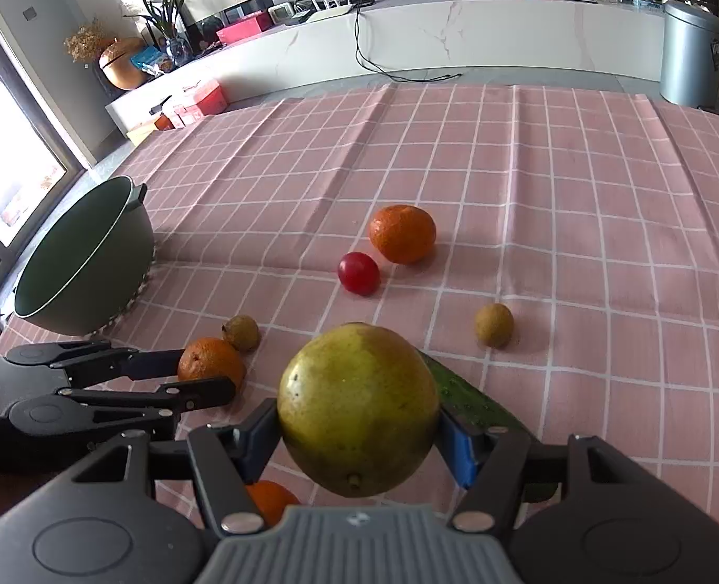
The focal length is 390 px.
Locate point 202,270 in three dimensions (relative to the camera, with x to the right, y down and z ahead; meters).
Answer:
(-0.149, -0.022, 0.355)

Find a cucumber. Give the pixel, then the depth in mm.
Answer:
(470,401), 179 mm

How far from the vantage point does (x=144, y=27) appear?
66.24 inches

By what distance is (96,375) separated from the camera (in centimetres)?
21.1

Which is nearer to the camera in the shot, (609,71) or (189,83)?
(609,71)

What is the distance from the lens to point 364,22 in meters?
1.351

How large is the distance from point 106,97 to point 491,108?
2.674 m

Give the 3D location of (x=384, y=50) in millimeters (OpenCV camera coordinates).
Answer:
(102, -1023, 1442)

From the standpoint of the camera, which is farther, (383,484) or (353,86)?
(353,86)

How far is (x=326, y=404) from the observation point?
110mm

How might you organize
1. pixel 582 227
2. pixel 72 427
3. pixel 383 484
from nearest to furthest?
pixel 383 484 < pixel 72 427 < pixel 582 227

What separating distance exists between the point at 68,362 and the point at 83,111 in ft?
9.117

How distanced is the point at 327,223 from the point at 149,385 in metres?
0.205

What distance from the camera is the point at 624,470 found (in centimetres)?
6.3

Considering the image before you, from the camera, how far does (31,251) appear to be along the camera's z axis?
1.761 m

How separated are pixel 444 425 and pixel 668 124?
0.453 metres

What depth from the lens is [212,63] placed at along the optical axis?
1657 millimetres

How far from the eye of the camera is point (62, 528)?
0.041 m

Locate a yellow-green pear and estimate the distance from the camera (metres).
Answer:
(358, 409), 0.109 metres
